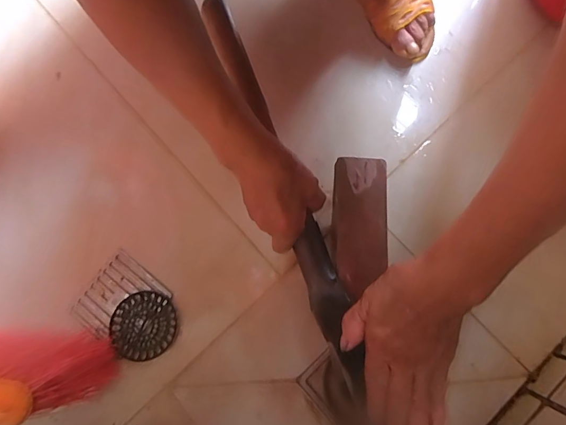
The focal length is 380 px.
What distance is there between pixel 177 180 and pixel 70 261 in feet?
0.49

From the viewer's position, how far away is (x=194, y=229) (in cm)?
45.6

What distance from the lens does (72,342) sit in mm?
415

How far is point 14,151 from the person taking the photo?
0.47 metres

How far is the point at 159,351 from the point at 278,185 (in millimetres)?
238

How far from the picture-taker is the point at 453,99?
44.8 cm

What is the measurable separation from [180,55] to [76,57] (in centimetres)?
32.5

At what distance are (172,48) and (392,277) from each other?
245 millimetres

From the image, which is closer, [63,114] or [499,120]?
[499,120]

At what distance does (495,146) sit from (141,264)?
434 millimetres

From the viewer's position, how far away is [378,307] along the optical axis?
1.036 ft

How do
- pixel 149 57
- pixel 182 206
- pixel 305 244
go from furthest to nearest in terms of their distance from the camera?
1. pixel 182 206
2. pixel 305 244
3. pixel 149 57

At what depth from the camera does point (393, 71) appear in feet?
1.51

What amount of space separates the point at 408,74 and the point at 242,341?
0.37 meters

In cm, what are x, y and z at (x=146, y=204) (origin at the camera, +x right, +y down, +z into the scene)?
(-16.1, -1.1, 46.0)

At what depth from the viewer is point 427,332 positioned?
29.8cm

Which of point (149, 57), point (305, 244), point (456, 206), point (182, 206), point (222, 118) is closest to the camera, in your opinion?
point (149, 57)

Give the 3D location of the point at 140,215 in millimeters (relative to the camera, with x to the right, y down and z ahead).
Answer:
(-168, 2, 459)

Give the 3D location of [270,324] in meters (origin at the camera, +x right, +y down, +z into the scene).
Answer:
(-0.012, 0.120, 0.418)

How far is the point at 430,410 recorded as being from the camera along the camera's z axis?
32.0 cm

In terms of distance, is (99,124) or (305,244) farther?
(99,124)

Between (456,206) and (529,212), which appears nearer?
(529,212)

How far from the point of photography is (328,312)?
0.35m
